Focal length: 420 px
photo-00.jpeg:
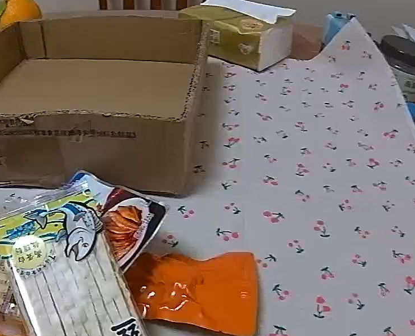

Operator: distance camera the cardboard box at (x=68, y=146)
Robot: 0.32 m
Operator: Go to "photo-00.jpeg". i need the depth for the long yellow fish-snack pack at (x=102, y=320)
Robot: 0.22 m
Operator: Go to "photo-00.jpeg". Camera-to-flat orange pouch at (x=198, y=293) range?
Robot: 0.26 m
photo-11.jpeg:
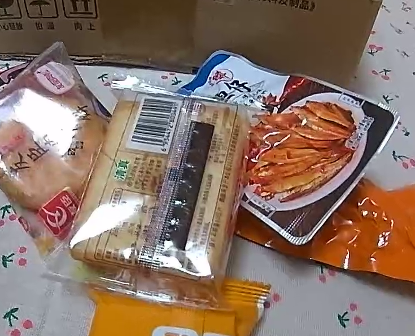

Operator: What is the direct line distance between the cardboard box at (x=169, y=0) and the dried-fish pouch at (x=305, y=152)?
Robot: 0.11 m
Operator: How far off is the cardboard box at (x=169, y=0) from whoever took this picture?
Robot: 0.22 m
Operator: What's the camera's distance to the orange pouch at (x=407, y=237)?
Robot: 0.18 m
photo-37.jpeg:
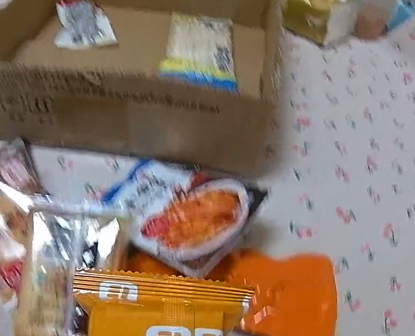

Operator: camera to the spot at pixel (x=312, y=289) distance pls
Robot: 0.25 m
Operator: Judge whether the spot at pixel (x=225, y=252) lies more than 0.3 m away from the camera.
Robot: No
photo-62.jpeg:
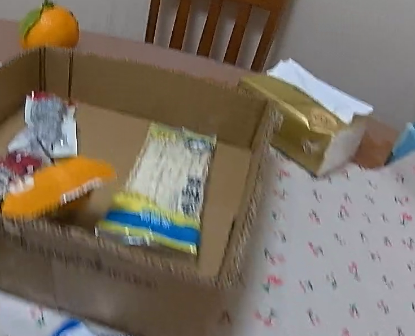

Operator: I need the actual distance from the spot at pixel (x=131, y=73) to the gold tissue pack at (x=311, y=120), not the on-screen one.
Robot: 0.19 m
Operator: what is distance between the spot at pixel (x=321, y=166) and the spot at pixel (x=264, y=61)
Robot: 0.86 m
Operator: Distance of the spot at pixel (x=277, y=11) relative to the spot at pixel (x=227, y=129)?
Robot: 0.84 m
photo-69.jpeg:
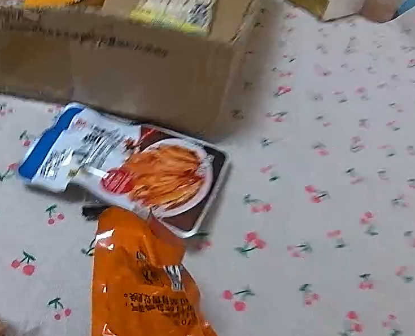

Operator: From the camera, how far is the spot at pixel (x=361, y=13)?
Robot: 0.51 m
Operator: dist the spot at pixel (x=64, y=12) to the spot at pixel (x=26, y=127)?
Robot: 0.09 m
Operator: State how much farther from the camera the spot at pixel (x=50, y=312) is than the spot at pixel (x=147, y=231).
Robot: 0.03 m
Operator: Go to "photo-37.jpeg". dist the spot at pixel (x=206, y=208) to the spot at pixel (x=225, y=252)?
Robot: 0.03 m
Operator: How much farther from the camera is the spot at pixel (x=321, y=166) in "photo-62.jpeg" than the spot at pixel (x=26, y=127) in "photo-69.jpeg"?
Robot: 0.18 m
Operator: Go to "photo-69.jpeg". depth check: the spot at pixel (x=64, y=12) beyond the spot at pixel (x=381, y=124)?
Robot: No
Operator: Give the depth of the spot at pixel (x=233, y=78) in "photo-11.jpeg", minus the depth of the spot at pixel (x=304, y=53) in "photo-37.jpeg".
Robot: -0.26 m
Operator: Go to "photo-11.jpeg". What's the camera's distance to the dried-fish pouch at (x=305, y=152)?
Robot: 0.18 m
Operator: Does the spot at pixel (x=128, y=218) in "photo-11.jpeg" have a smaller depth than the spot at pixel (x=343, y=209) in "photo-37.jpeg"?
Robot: Yes
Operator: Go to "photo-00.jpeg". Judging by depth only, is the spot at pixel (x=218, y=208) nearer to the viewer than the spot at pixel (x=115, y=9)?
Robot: Yes
